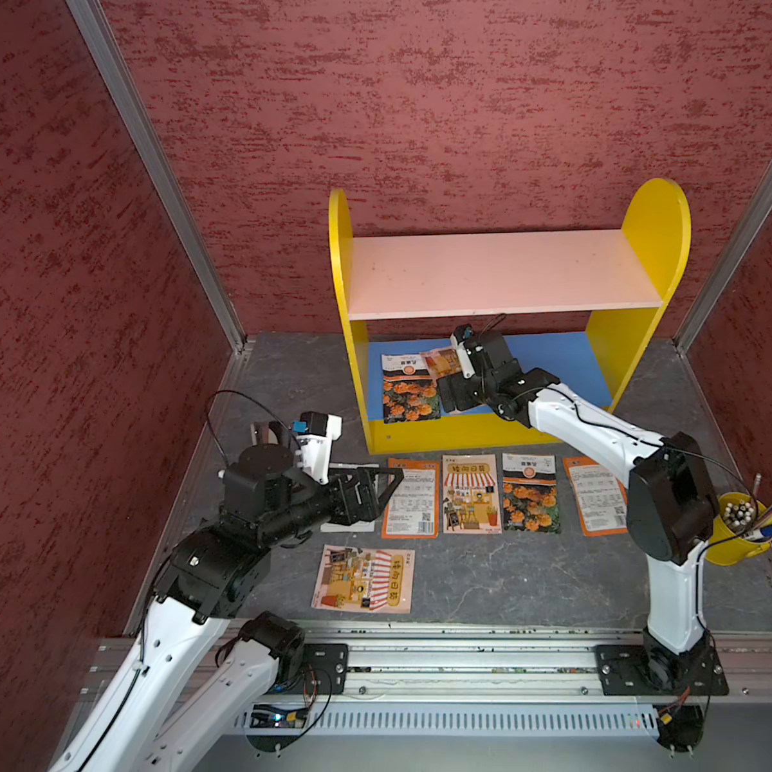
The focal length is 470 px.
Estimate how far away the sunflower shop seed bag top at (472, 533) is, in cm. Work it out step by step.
True span ≈ 11.3 cm
Edge pixels: (443, 533), (501, 533)
Apparent span = 501 − 443 = 58 px
Distance from the camera = focal length × true span / apparent span = 470 × 11.3 / 58 = 91.6 cm
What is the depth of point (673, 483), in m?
0.574
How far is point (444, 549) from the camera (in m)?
0.886
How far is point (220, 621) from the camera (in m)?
0.459
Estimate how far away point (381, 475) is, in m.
0.605
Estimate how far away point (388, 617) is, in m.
0.809
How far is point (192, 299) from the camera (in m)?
1.052
